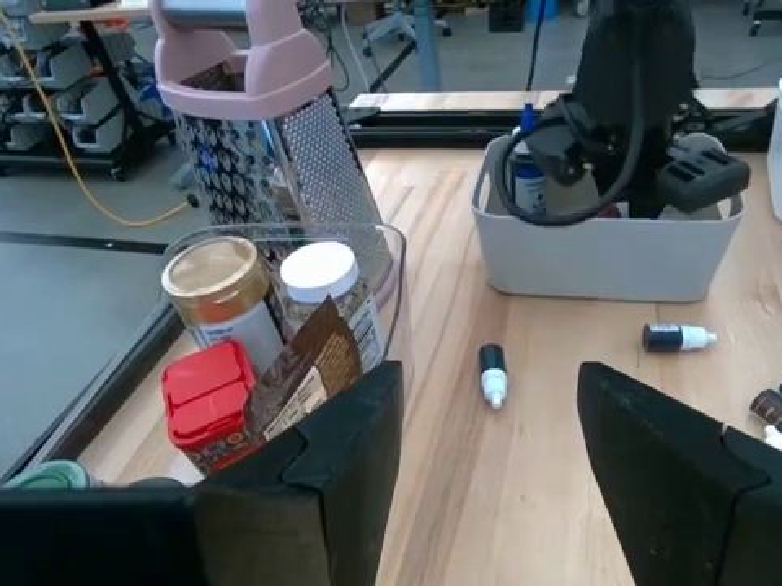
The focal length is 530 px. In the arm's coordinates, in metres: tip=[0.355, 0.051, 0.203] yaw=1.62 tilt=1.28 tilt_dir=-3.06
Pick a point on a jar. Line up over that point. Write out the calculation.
Jar: pixel (215, 275)
Spot straight below the gripper: below the picture
Gap right in the picture ≈ -0.156 m
Gap up in the picture ≈ 0.181 m
Picture right, in the arm's axes = (cos(yaw), sin(yaw)) = (cos(1.62), sin(1.62)) = (-0.049, 0.999)
Picture up, in the arm's axes = (-sin(yaw), cos(yaw)) = (-0.999, -0.049)
Move = gap right · picture right + gap up · picture up = -0.156 · (-0.049, 0.999) + 0.181 · (-0.999, -0.049) = (-0.173, -0.165) m
Target = tip + move = (0.355, 0.051) + (-0.173, -0.165) = (0.182, -0.114) m
Length of the move = √((-0.173)² + (-0.165)²) = 0.239 m
Lined up before moving (within 0.02 m)? 0.239 ≥ 0.02, so no
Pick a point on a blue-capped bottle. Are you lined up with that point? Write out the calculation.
Blue-capped bottle: pixel (530, 189)
Spot straight below the gripper: below the picture
Gap right in the picture ≈ 0.046 m
Gap up in the picture ≈ 0.315 m
Picture right, in the arm's axes = (cos(yaw), sin(yaw)) = (cos(1.62), sin(1.62)) = (-0.049, 0.999)
Picture up, in the arm's axes = (-sin(yaw), cos(yaw)) = (-0.999, -0.049)
Move = gap right · picture right + gap up · picture up = 0.046 · (-0.049, 0.999) + 0.315 · (-0.999, -0.049) = (-0.317, 0.031) m
Target = tip + move = (0.355, 0.051) + (-0.317, 0.031) = (0.038, 0.082) m
Length of the move = √((-0.317)² + 0.031²) = 0.319 m
Lined up (within 0.02 m)? 0.319 ≥ 0.02, so no
